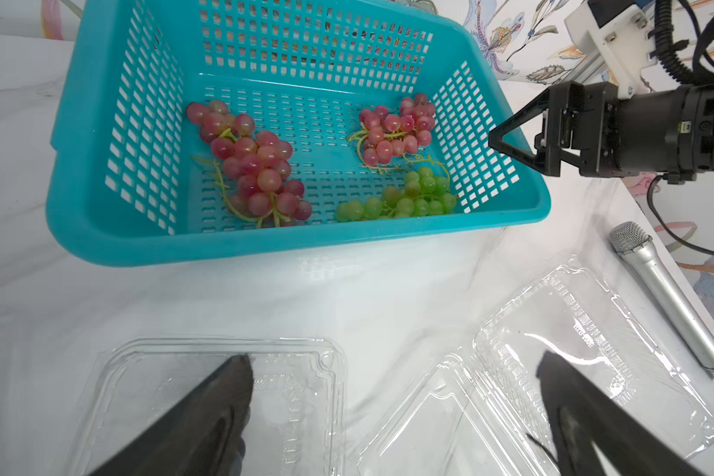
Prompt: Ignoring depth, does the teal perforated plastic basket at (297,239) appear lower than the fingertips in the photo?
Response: no

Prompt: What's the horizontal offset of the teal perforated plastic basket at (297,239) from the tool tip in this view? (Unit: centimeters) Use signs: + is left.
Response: 5.9

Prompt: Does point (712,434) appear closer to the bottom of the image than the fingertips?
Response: yes

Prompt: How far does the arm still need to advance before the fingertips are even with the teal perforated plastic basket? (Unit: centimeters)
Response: 8.5

